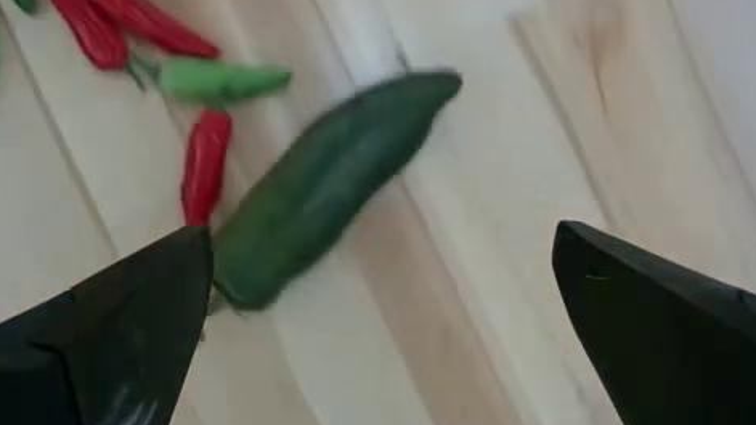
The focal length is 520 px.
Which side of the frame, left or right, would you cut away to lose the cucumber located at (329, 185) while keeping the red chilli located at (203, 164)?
Right
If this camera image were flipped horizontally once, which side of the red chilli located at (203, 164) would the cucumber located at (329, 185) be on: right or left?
Left
